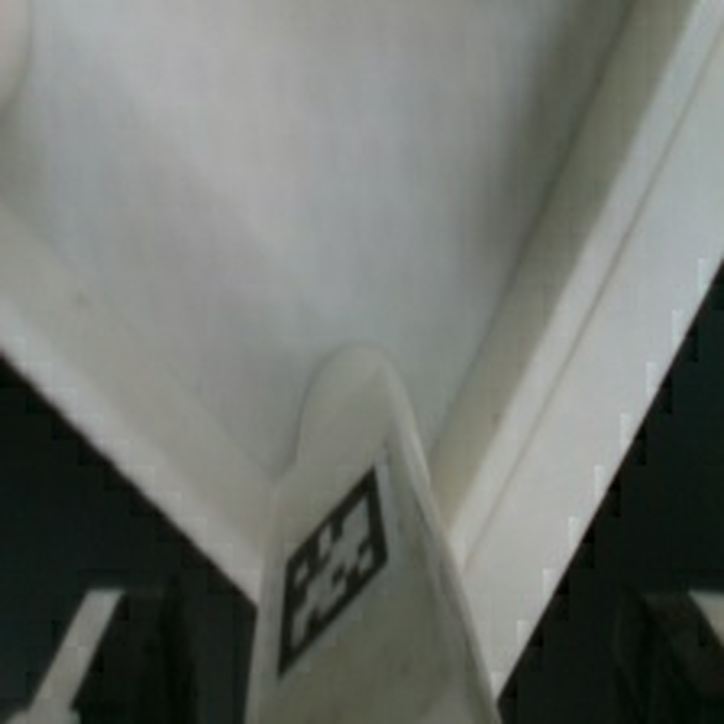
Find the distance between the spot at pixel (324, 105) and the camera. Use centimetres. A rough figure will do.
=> 13
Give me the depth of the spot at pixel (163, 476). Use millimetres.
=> 114
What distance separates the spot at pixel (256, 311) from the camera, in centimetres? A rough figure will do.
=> 14
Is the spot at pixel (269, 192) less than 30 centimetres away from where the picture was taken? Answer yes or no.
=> Yes.
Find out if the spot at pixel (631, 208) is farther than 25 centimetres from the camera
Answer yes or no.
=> No.
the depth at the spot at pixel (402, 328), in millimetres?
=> 140
